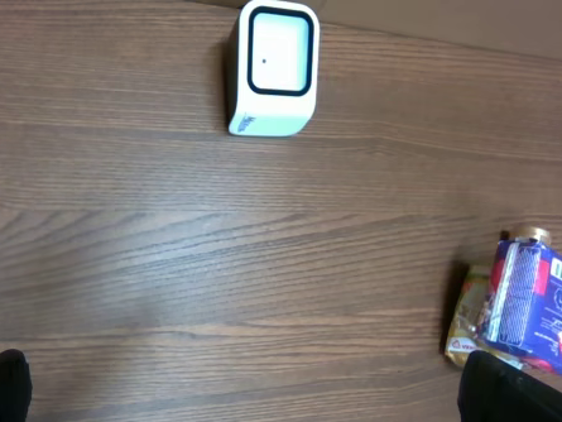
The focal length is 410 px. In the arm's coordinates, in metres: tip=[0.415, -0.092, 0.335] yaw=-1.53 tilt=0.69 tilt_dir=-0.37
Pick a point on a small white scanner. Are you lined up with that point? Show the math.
Small white scanner: at (274, 44)
Going straight down, the gripper lands at: (132, 313)
Gap right in the picture ≈ 0.123 m
Gap up in the picture ≈ 0.272 m
Picture right, in the arm's axes = (cos(yaw), sin(yaw)) = (cos(-1.53), sin(-1.53)) = (0.041, -0.999)
Picture up, in the arm's axes = (-sin(yaw), cos(yaw)) = (0.999, 0.041)
Move = gap right × picture right + gap up × picture up = 0.123 × (0.041, -0.999) + 0.272 × (0.999, 0.041) = (0.277, -0.112) m
Target = tip + move = (0.415, -0.092) + (0.277, -0.112) = (0.692, -0.204) m
Distance to move = √(0.277² + (-0.112)²) = 0.299 m
Lined up (within 0.02 m)? 0.299 ≥ 0.02, so no
